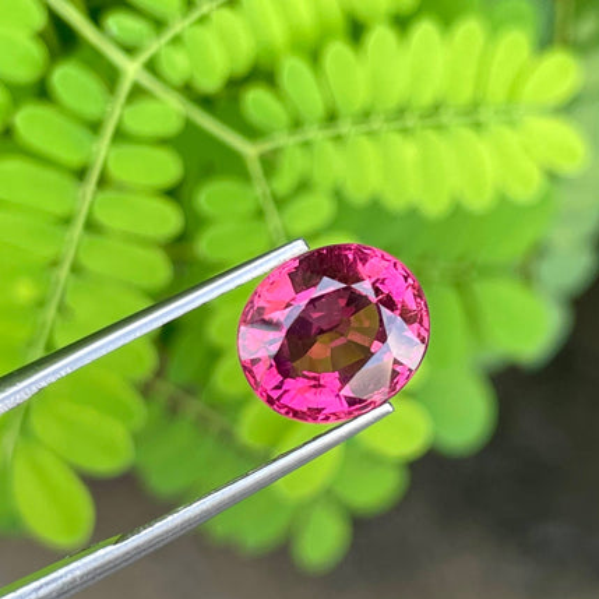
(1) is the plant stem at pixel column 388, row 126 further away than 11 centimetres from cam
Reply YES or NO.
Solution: YES.
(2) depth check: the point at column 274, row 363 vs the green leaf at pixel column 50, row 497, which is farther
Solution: green leaf at pixel column 50, row 497
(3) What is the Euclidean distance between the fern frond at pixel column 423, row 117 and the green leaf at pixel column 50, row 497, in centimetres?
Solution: 6.5
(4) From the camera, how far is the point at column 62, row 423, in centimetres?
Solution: 15.6
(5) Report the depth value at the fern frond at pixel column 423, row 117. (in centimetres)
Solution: 16.9
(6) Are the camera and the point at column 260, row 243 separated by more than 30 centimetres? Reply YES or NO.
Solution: NO.
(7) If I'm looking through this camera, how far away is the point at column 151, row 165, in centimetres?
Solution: 15.2
